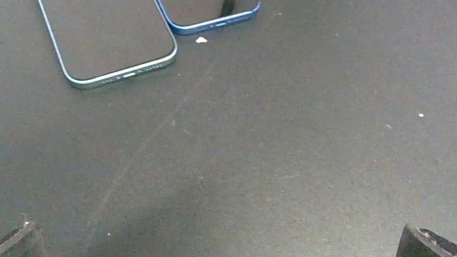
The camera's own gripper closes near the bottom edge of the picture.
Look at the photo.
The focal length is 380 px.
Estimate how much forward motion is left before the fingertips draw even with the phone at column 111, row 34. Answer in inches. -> 6.7 in.
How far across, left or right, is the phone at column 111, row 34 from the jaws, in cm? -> Left 7.2 cm.
